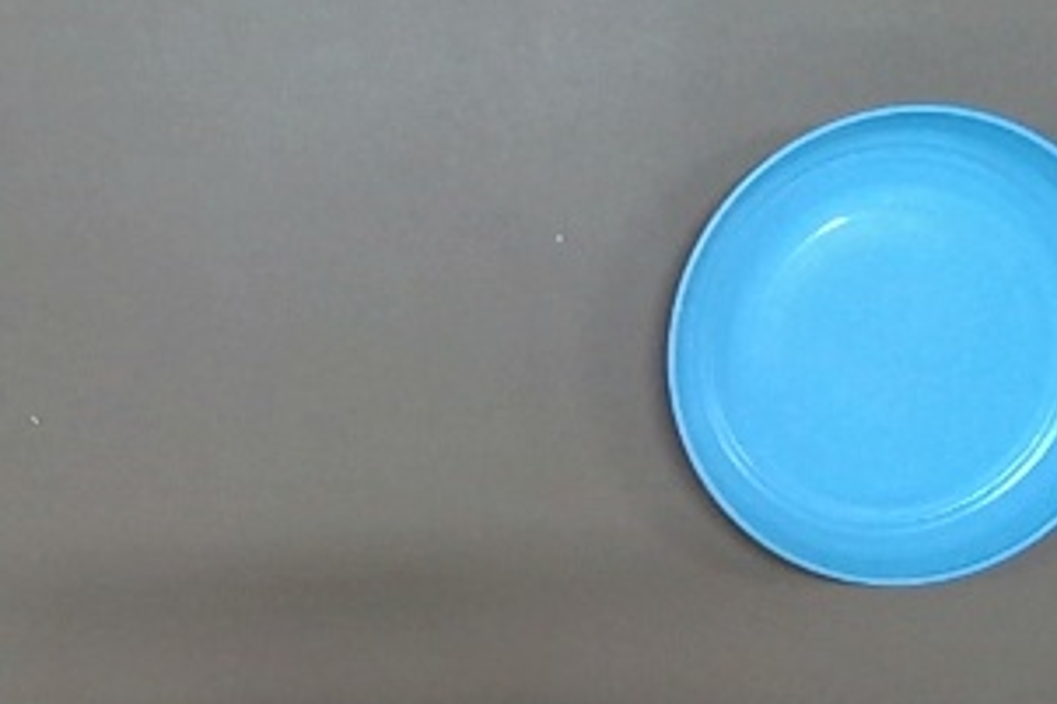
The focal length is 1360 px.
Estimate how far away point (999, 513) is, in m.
0.576
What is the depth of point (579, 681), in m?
0.604
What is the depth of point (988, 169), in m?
0.555
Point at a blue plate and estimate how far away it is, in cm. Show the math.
Position in the image: (911, 313)
Edges: (908, 106), (908, 583)
Apparent size = 583 − 106 = 477 px
Physical size ≈ 19.6 cm
Depth = focal length × physical size ÷ apparent size = 1360 × 19.6 ÷ 477 = 55.9 cm
